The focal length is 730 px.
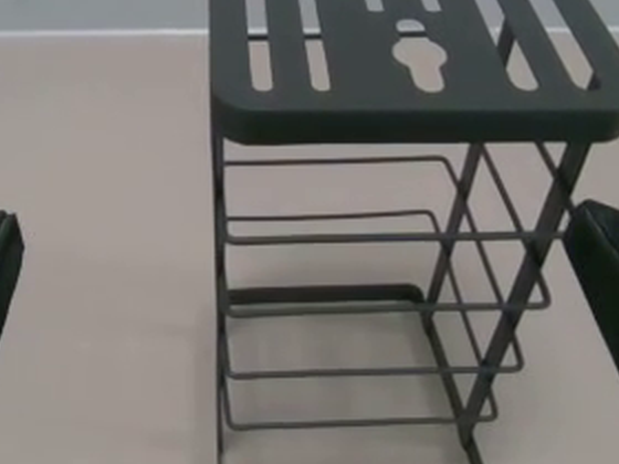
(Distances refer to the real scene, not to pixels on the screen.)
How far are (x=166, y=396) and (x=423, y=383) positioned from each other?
12.7 centimetres

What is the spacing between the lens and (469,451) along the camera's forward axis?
1.074 ft

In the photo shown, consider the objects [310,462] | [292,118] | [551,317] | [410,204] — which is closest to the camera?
[292,118]

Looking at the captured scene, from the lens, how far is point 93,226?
445mm

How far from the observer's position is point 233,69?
18.5 centimetres

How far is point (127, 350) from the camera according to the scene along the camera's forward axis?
0.366m

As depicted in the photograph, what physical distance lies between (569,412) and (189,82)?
0.398m

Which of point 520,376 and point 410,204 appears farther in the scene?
point 410,204

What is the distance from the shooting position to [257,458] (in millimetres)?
318

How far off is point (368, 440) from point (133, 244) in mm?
192

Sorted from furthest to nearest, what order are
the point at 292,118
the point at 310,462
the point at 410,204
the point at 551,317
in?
the point at 410,204
the point at 551,317
the point at 310,462
the point at 292,118

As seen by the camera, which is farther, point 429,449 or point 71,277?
point 71,277

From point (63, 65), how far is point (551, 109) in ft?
1.738

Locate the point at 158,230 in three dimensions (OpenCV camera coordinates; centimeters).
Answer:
(-9.6, 0.1, 44.5)

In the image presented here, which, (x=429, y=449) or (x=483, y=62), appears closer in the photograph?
(x=483, y=62)

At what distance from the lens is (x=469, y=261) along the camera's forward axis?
0.438 m

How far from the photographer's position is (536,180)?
0.515 metres

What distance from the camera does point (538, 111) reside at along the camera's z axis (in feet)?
0.591

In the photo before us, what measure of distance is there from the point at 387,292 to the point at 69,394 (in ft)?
0.587

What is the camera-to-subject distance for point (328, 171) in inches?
19.93

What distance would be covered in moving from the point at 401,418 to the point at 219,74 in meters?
0.214

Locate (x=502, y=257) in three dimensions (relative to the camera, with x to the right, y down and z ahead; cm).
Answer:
(11.4, 1.7, 44.6)

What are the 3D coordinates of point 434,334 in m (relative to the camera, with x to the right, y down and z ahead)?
(0.064, 0.055, 0.381)
